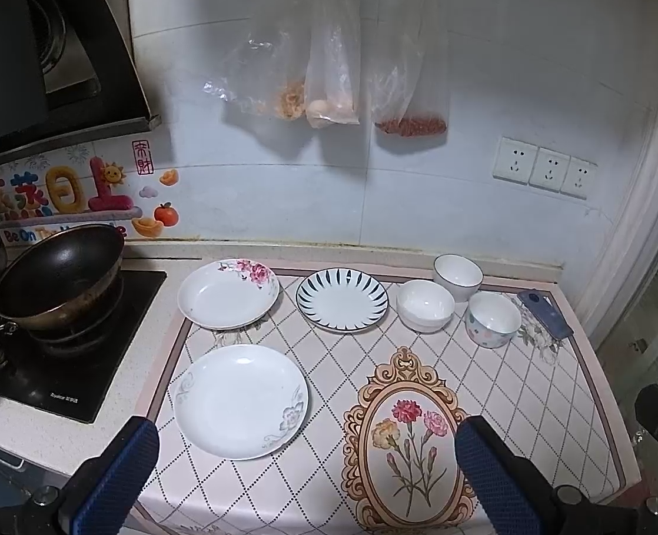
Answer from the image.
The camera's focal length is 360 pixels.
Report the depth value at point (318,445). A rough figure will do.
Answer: Approximately 18 in
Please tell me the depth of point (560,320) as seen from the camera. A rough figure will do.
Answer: Approximately 27 in
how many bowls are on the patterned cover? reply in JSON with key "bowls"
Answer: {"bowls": 3}
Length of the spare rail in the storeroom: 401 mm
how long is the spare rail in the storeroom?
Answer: The spare rail is 401 mm long.
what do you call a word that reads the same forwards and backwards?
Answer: It's called a palindrome.
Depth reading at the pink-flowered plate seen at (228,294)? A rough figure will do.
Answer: Approximately 28 in
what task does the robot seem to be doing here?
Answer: sorting or stacking dishes
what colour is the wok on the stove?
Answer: black, with a brownish outside
